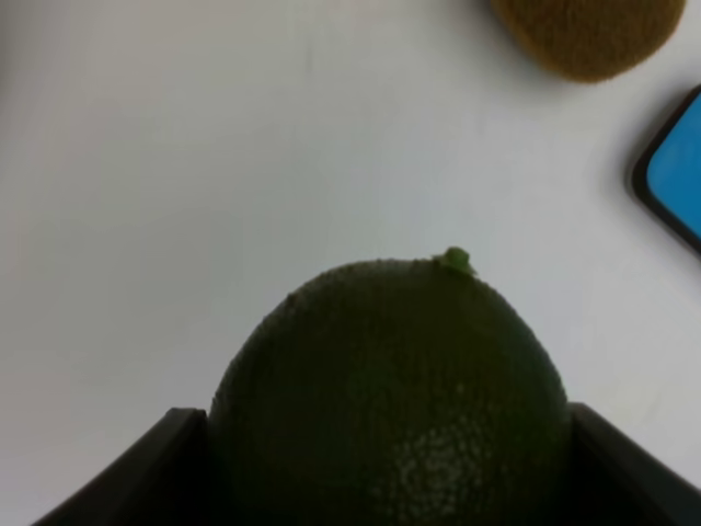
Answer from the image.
Q: Give the depth of the surface at x=208, y=203 relative to the camera. Tell me briefly.
A: Around 200 mm.
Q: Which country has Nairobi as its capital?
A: Kenya
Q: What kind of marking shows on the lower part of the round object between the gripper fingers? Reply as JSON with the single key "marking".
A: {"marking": "pale speckles"}
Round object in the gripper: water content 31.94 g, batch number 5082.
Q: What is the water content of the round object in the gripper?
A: 31.94 g
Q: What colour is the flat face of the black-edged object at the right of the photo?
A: The flat face is blue.
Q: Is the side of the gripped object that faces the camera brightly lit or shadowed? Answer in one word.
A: Shadowed
Q: From the viewpoint of this shot, is the dark green round fruit seen at x=389, y=384 under 50 mm away?
A: Nope.
